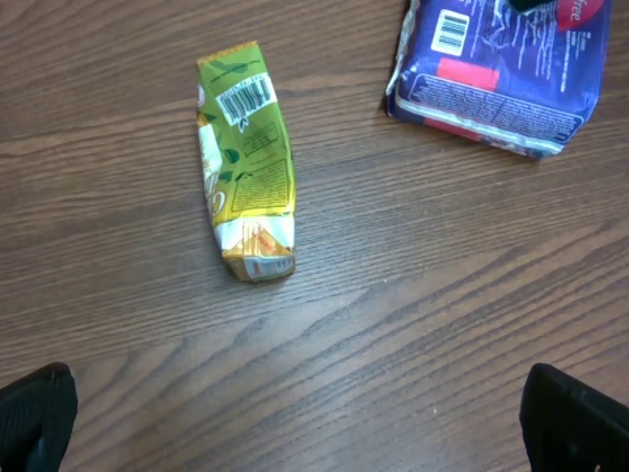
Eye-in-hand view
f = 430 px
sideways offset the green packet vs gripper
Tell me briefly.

Maybe 2.6 cm to the left.

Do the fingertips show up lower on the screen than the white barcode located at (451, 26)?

Yes.

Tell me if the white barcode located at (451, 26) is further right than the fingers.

yes

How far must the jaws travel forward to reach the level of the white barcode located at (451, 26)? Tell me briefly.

24.2 cm.

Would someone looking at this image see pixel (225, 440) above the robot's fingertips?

No.

